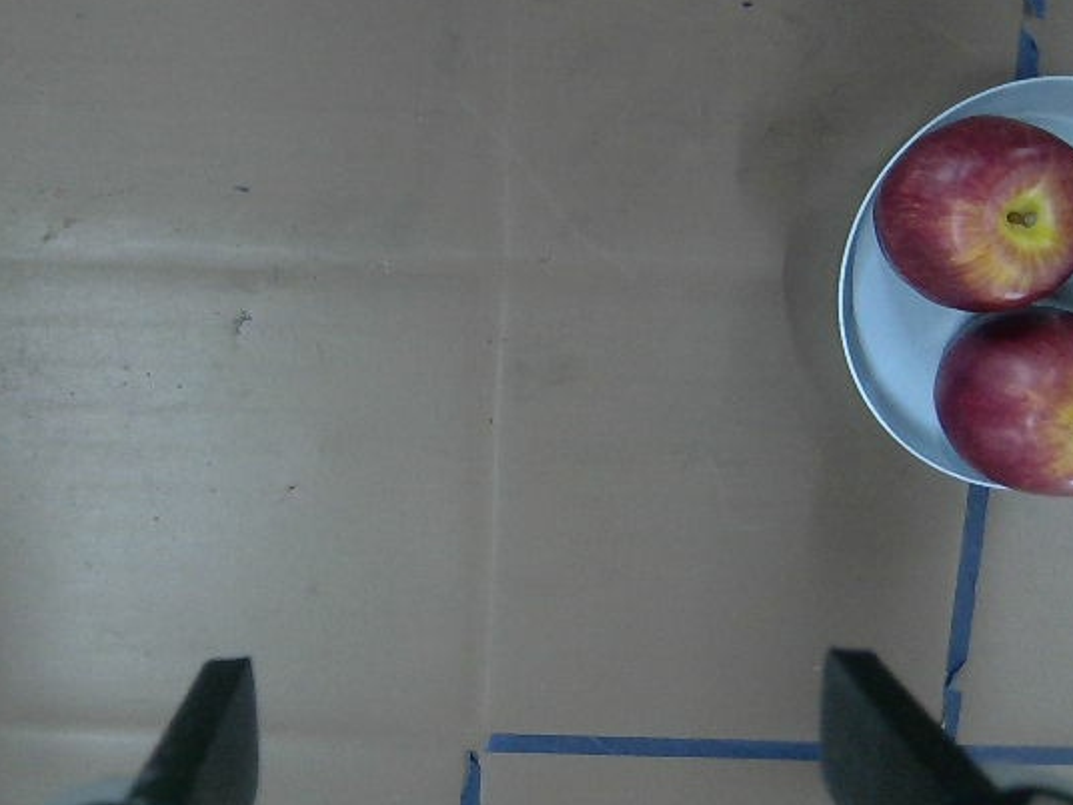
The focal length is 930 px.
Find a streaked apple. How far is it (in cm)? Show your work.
Pixel: (987, 211)
Edges: (940, 303), (1030, 124)
Size in pixels = sqrt((1030 - 940)**2 + (303 - 124)**2) = 200 px
Actual size ~ 7.6 cm
Distance = focal length * actual size / size in pixels = 930 * 7.6 / 200 = 35.3 cm
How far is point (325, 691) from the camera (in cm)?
46.1
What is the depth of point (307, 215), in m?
0.424
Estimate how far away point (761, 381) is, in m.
0.437
